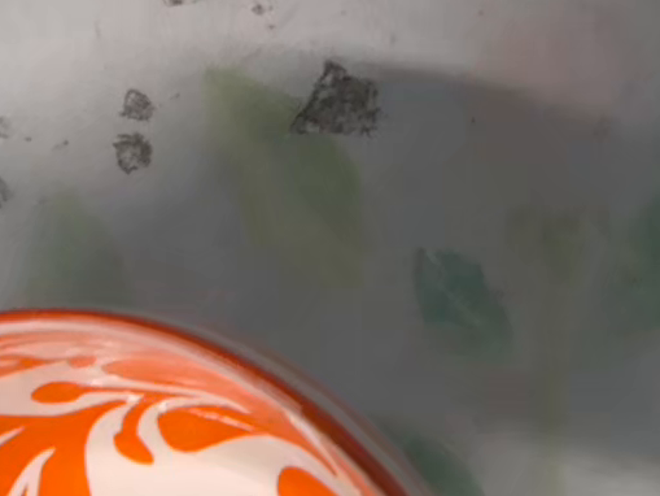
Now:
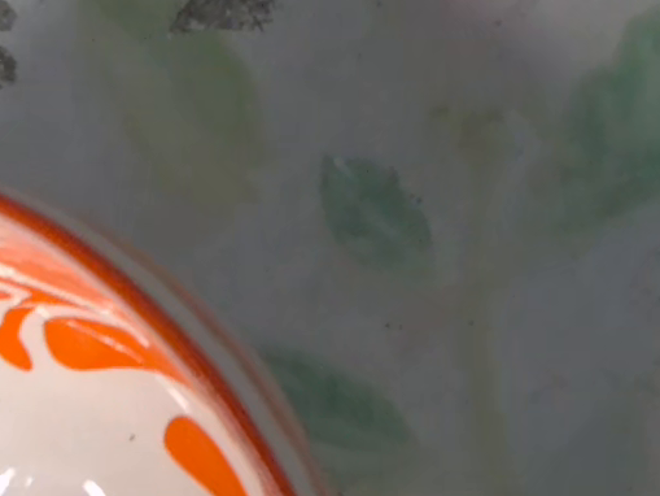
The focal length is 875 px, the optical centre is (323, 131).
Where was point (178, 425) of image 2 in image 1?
[288, 476]
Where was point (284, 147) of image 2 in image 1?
[383, 238]
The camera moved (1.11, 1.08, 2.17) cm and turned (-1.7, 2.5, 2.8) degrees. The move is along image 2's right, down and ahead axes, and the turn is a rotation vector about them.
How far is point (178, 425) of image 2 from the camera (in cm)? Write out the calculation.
In image 1: (288, 476)
Lens distortion: small, but non-square pixels can throw off triangulation
Estimated depth ~ 12.0 cm
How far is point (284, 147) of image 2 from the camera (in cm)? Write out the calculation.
In image 1: (383, 238)
Lens distortion: small, but non-square pixels can throw off triangulation
Estimated depth ~ 14.0 cm
